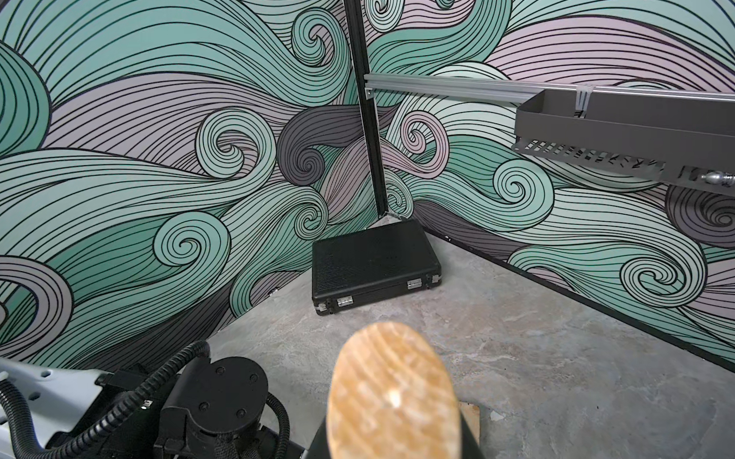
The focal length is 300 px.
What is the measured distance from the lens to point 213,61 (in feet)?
1.97

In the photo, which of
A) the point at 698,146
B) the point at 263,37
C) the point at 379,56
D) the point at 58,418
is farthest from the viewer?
the point at 379,56

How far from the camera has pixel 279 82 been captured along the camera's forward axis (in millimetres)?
695

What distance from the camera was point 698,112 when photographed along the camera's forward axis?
1.183ft

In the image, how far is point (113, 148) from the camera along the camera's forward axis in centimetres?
54.8

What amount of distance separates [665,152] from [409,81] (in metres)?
0.53

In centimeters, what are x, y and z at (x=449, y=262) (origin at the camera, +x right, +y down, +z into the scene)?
(22.3, 8.2, 77.6)

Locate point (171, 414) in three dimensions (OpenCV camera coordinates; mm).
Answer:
(-154, 137, 248)

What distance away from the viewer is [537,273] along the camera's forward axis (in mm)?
697

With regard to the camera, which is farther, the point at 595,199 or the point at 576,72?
the point at 595,199

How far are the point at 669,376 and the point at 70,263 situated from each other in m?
1.06

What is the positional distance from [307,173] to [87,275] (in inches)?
18.71

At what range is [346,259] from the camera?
2.466 ft

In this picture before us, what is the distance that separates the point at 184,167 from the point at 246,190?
131 millimetres

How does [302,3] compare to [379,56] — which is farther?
[379,56]

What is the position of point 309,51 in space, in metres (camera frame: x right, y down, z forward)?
(-0.133, -0.393, 0.717)

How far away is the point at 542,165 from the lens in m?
0.59

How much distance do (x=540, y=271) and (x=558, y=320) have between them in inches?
5.05

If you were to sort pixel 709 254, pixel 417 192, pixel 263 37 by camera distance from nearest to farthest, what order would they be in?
pixel 709 254 < pixel 263 37 < pixel 417 192

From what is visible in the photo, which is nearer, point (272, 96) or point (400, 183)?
point (272, 96)

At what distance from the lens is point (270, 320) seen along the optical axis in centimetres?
70.6

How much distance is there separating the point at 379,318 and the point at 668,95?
1.980 ft

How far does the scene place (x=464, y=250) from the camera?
0.80m
